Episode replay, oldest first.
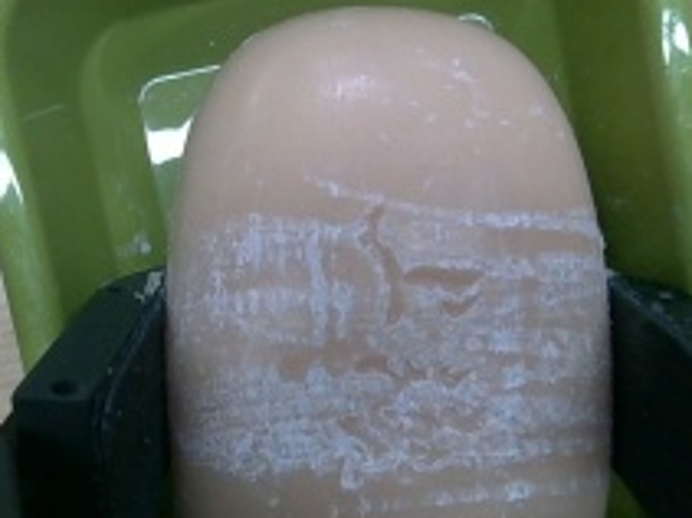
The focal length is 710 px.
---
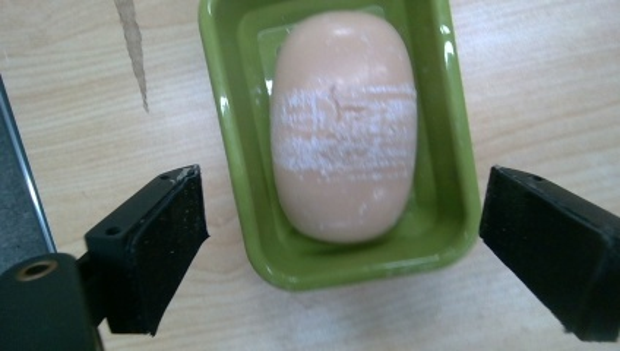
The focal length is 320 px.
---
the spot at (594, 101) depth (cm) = 14.5
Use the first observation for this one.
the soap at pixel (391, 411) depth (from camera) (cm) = 7.1
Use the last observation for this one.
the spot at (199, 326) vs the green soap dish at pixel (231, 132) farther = spot at (199, 326)
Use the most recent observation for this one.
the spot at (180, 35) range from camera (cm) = 15.7
